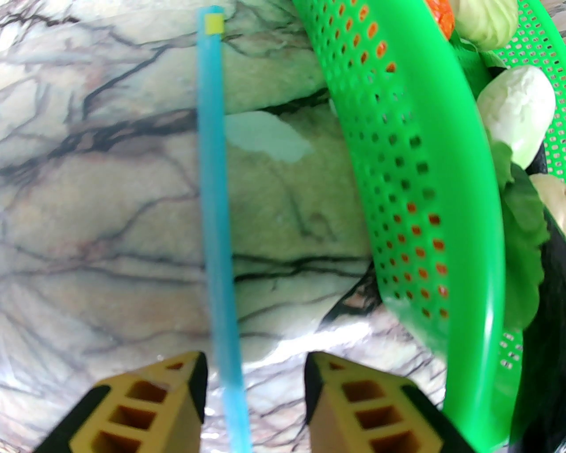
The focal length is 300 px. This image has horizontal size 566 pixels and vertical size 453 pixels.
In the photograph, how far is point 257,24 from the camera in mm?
135

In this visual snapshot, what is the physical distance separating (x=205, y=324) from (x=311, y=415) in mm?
66

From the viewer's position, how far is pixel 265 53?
135 mm

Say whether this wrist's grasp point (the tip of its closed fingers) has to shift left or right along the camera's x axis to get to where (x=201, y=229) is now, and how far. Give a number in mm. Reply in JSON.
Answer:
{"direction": "left", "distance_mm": 19}

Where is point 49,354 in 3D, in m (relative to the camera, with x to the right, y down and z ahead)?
(-0.108, 0.071, 0.110)

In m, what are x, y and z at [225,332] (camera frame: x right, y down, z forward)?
(-0.014, 0.052, 0.127)

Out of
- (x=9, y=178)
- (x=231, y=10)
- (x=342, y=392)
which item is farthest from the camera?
(x=231, y=10)

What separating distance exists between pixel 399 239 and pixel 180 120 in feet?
0.34

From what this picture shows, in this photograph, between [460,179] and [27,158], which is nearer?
[460,179]

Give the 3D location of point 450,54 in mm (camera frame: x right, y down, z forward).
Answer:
(38, -32, 40)

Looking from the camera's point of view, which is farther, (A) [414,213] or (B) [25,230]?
(B) [25,230]

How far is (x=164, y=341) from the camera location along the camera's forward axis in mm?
122

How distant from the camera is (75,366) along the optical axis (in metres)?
0.11

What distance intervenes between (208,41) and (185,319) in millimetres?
136

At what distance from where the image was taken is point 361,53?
8.6cm

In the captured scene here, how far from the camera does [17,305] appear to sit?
10.8 cm

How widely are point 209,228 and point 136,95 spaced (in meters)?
0.07

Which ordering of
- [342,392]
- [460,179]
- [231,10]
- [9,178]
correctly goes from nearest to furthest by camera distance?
1. [460,179]
2. [342,392]
3. [9,178]
4. [231,10]

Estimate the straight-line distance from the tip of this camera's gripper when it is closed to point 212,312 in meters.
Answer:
0.04

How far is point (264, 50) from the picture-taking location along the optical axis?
0.14 meters

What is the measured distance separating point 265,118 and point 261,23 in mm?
60

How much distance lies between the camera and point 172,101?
126 mm

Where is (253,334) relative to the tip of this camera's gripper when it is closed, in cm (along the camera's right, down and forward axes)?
(0.3, 0.8, 3.8)

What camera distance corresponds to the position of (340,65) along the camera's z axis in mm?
108

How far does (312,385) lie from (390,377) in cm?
2.4

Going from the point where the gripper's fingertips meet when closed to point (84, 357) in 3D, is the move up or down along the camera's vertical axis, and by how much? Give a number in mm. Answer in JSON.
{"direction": "down", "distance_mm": 23}
